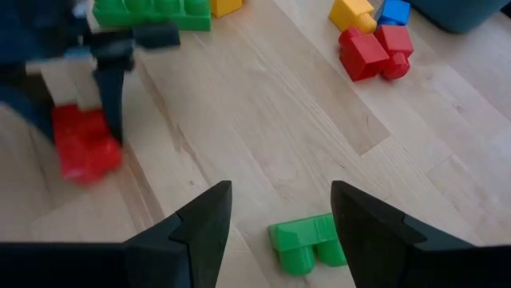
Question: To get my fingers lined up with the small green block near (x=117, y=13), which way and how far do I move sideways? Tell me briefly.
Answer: From here, 163 millimeters to the left.

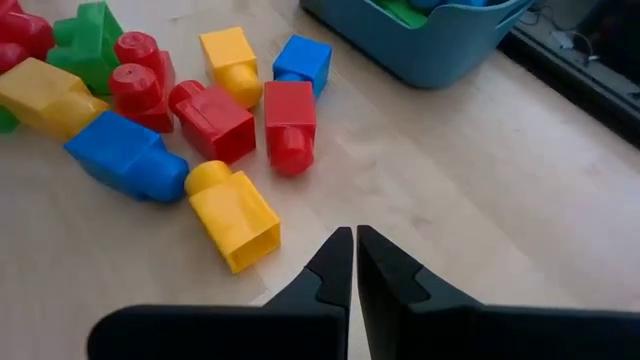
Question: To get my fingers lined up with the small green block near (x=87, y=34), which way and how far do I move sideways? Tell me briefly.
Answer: From here, 170 millimeters to the left.

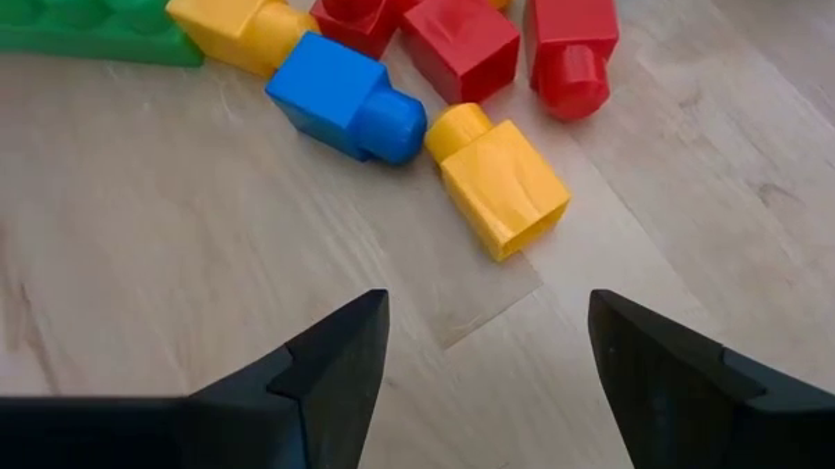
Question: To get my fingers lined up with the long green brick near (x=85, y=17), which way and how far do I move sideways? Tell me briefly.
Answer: From here, 170 millimeters to the left.

